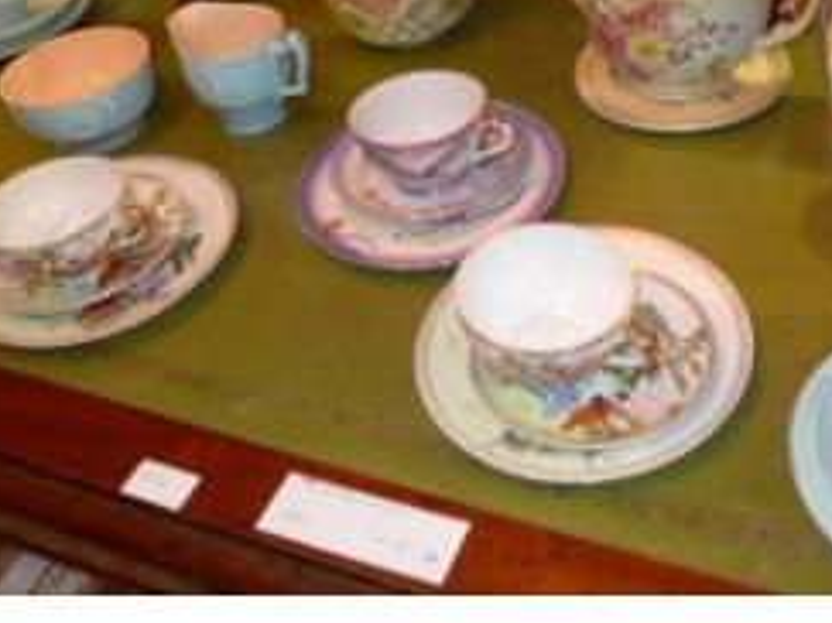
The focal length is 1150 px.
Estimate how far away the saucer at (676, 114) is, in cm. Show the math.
Edges: (573, 85), (787, 90)
True span ≈ 16.3 cm
Span in pixels = √((787 - 573)² + (90 - 85)²) = 214 px
Depth = focal length · true span / span in pixels = 1150 · 16.3 / 214 = 87.6 cm
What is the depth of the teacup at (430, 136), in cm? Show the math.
Edges: (346, 129), (514, 129)
True span ≈ 11.4 cm
Span in pixels = 514 - 346 = 168 px
Depth = focal length · true span / span in pixels = 1150 · 11.4 / 168 = 78.0 cm
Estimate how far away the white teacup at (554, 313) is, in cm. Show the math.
Edges: (452, 303), (636, 303)
True span ≈ 10.5 cm
Span in pixels = 636 - 452 = 184 px
Depth = focal length · true span / span in pixels = 1150 · 10.5 / 184 = 65.6 cm
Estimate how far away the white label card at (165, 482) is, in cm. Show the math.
Edges: (127, 475), (192, 496)
True span ≈ 3.7 cm
Span in pixels = √((192 - 127)² + (496 - 475)²) = 68 px
Depth = focal length · true span / span in pixels = 1150 · 3.7 / 68 = 62.6 cm
